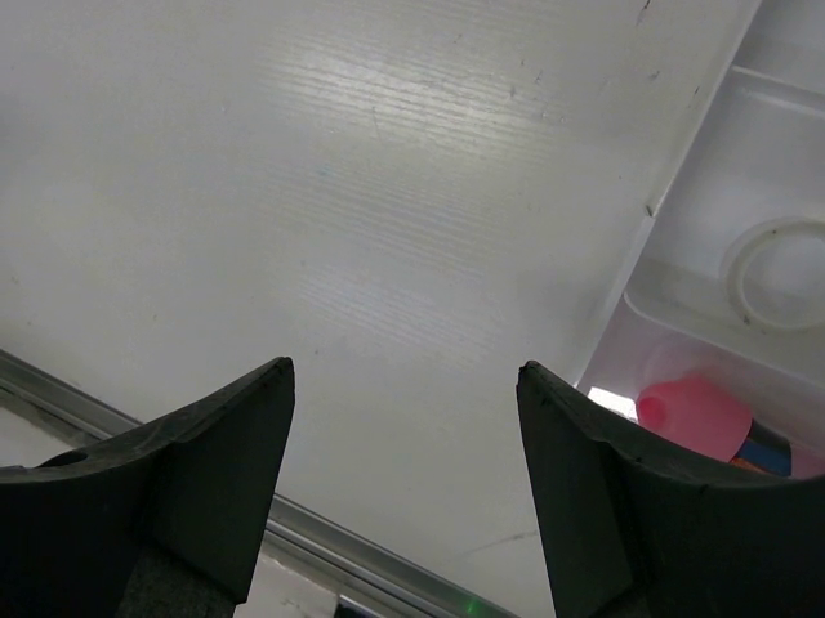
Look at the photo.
Which direction, left or right, aligns the end effector with the bottle at [686, 411]? Reply in plain English.

From the hand's current position, the bottle at [686, 411] is to the right.

fingertips to the bottle at [686, 411], forward component along the gripper's pointing direction only? (in centimeters) Reply in plain English.

Measured along the approach axis, the fingertips are short of the bottle at [686, 411] by 3.0 cm.

